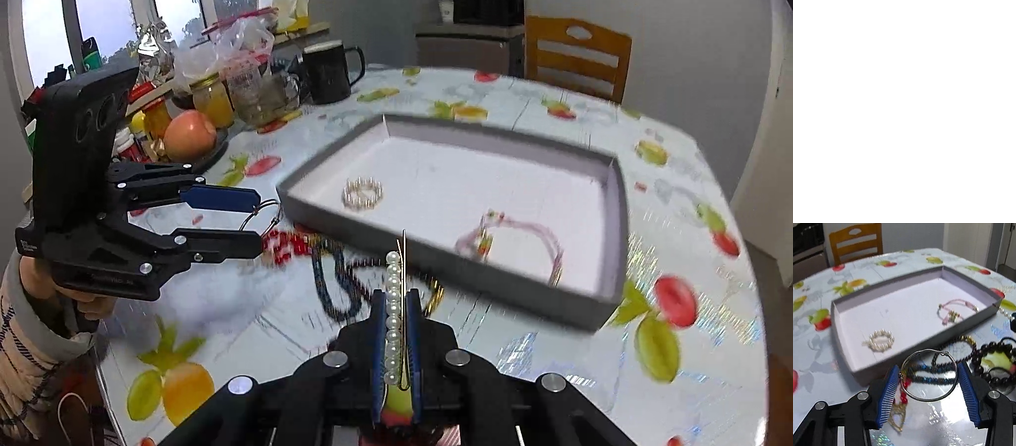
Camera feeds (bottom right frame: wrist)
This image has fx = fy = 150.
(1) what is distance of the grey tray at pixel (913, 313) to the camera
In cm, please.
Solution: Around 28.3 cm
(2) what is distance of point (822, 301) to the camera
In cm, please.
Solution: Around 35.9 cm
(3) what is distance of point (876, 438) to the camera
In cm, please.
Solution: Around 14.0 cm
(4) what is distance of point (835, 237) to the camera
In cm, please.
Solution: Around 87.3 cm
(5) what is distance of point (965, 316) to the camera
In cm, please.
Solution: Around 26.8 cm
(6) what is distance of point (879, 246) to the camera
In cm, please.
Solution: Around 105.1 cm
